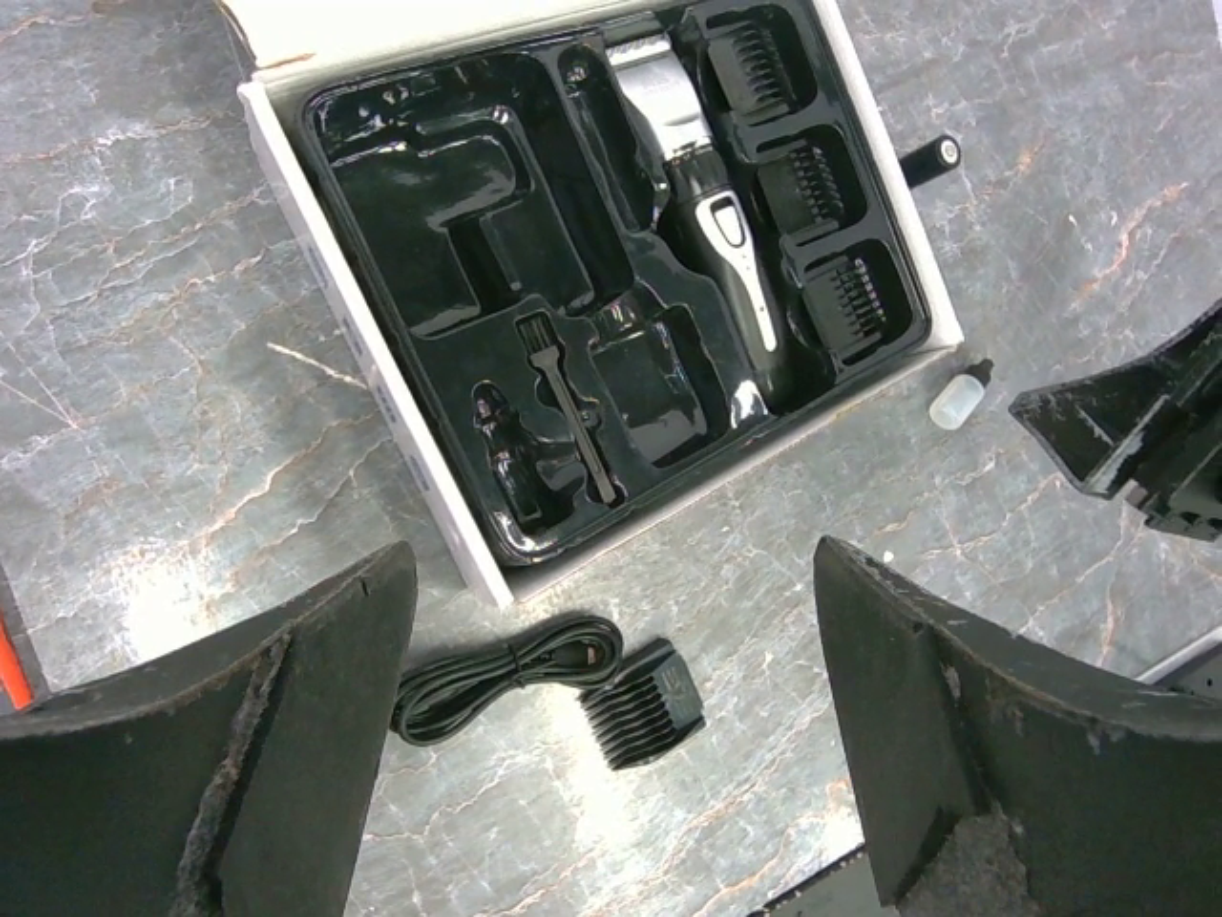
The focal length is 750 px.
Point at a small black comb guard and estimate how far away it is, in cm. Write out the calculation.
Pixel: (648, 705)
Edge pixels: (596, 737), (690, 675)
Apparent size = √((690 - 596)² + (737 - 675)²) = 113 px
Physical size ≈ 5.4 cm
Distance from the camera = focal length × physical size / apparent size = 750 × 5.4 / 113 = 35.8 cm
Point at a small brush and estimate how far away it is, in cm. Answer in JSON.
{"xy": [569, 409], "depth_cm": 30.3}
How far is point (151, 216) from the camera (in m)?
0.291
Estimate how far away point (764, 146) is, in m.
0.355
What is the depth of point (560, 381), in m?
0.303
